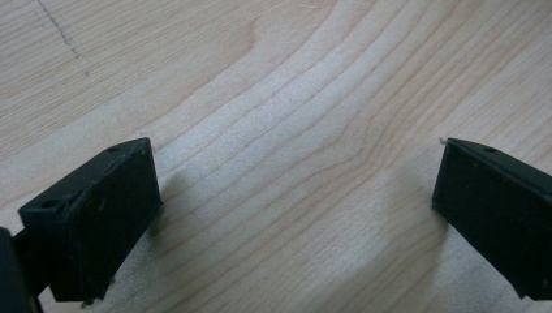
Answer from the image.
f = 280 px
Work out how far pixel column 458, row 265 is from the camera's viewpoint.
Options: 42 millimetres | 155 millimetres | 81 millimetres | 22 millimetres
81 millimetres
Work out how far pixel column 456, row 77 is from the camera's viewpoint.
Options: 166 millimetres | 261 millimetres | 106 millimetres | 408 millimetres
106 millimetres
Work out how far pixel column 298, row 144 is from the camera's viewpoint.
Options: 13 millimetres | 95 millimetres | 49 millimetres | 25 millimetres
95 millimetres
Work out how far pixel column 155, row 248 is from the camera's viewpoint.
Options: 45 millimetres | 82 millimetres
82 millimetres
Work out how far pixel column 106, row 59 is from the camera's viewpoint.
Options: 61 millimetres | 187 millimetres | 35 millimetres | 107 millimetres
107 millimetres
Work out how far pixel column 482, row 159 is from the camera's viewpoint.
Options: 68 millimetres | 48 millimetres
68 millimetres
